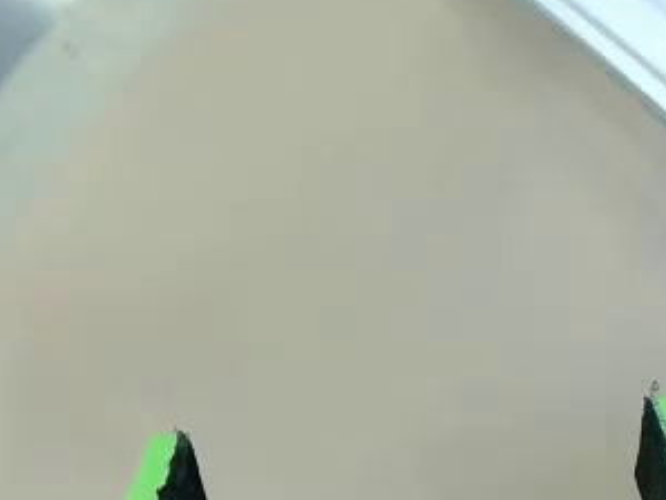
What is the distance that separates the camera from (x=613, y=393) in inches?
13.72

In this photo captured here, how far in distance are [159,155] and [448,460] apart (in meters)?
0.239

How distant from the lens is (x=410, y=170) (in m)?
0.402

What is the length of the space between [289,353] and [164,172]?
0.133 metres

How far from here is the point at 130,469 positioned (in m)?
0.448

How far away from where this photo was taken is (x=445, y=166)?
394mm

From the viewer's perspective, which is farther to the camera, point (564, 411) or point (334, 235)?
point (334, 235)

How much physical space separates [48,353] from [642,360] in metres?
0.347

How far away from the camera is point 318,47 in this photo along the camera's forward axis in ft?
1.416

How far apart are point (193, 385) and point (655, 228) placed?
25.6 cm

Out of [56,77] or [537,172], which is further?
[56,77]

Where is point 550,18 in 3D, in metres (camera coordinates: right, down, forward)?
(0.107, -0.114, 0.377)

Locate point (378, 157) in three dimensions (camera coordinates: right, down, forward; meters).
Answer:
(0.023, -0.047, 0.409)

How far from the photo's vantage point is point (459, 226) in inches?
15.26

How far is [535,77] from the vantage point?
0.381 meters

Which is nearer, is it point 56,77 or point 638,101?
point 638,101

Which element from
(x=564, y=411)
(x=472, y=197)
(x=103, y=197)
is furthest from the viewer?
(x=103, y=197)

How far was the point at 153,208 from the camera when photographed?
18.19 inches

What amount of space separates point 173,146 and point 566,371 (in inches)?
10.01

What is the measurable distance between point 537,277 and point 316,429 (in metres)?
0.136

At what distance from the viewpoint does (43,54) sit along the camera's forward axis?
20.50 inches

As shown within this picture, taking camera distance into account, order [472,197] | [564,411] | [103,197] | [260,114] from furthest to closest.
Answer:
[103,197] → [260,114] → [472,197] → [564,411]

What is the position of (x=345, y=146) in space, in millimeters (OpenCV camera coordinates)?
(6, -54, 418)
